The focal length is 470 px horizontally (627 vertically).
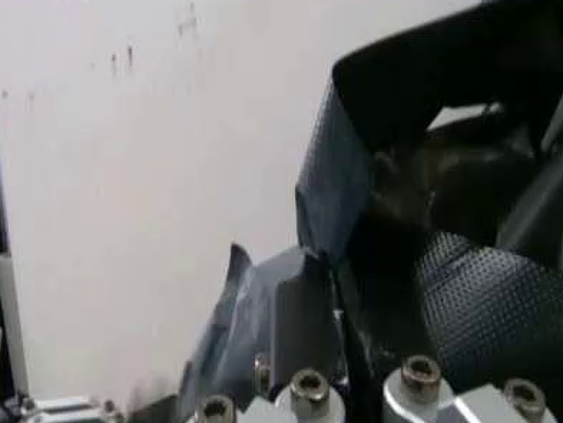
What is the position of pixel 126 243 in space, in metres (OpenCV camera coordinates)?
(-0.191, 0.030, 0.575)

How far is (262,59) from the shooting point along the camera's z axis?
1.461 ft

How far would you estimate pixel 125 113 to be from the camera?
56.1 cm

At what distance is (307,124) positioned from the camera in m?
0.42

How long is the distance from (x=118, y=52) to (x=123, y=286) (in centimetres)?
21.2

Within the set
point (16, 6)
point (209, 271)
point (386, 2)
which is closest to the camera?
point (386, 2)

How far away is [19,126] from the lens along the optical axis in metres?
0.70

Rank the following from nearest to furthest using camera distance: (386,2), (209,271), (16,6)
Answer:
(386,2) < (209,271) < (16,6)

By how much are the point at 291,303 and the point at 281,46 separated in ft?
1.11

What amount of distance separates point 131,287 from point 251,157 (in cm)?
22.5

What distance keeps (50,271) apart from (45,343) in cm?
9.1

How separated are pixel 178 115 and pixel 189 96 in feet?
0.07

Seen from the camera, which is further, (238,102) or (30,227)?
(30,227)

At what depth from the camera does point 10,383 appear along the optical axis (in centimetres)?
110.8

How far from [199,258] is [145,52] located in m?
0.19

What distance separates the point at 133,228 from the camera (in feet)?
1.86

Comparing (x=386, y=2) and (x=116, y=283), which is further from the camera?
(x=116, y=283)

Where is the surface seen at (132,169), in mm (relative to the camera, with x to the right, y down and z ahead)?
(-178, -36, 560)

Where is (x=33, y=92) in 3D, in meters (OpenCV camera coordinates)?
(-0.352, -0.125, 0.669)

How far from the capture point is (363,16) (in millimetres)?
386

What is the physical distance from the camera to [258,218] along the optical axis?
17.98 inches

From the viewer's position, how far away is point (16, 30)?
26.72 inches
